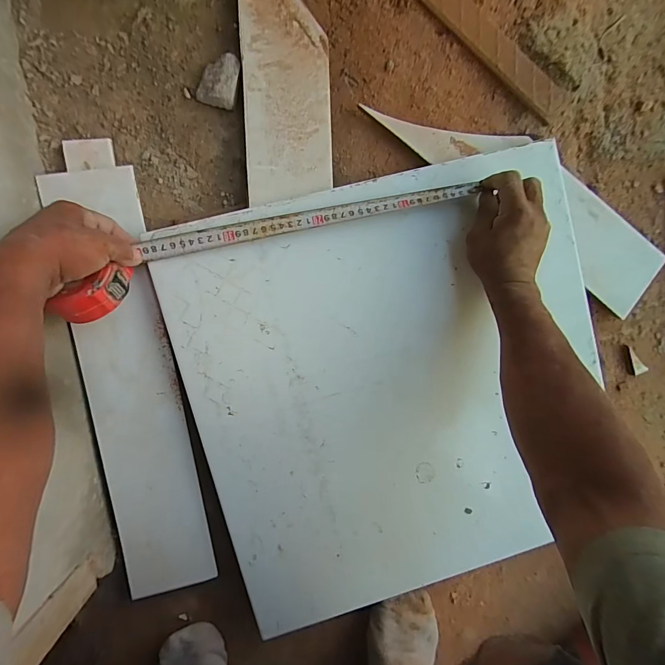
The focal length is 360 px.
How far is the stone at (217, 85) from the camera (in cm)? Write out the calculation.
Opposite edges: (227, 52), (213, 107)
Real size ≈ 6.5 cm
Apparent size = √((227 - 213)² + (107 - 52)²) = 57 px
Distance from the camera = focal length × real size / apparent size = 360 × 6.5 / 57 = 41.1 cm
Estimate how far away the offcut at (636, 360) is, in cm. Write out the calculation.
Opposite edges: (630, 346), (637, 376)
Real size ≈ 4.2 cm
Apparent size = √((637 - 630)² + (376 - 346)²) = 31 px
Distance from the camera = focal length × real size / apparent size = 360 × 4.2 / 31 = 48.8 cm
